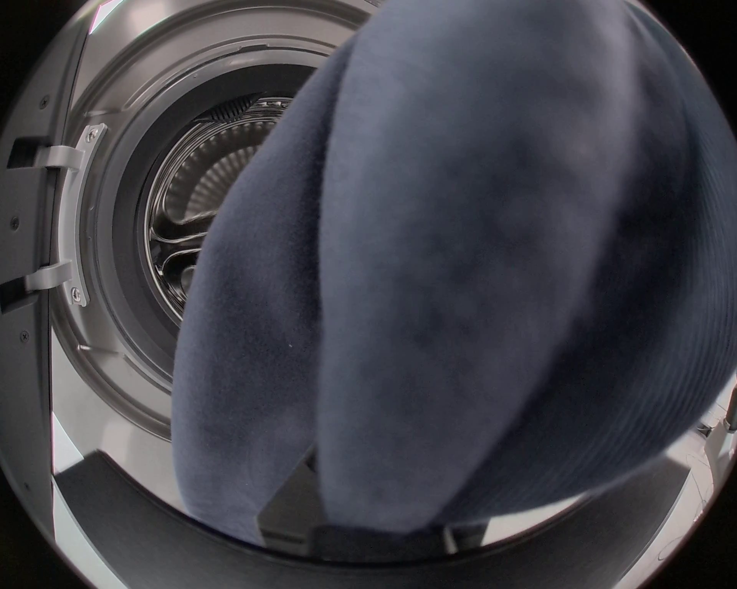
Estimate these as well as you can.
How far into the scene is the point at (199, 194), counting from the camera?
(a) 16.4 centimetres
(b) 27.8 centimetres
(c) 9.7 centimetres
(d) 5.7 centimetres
b
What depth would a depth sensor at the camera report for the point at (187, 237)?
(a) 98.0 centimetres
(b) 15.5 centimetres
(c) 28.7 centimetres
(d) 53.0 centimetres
c
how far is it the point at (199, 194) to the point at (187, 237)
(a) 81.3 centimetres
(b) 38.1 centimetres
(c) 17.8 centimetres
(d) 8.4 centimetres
d
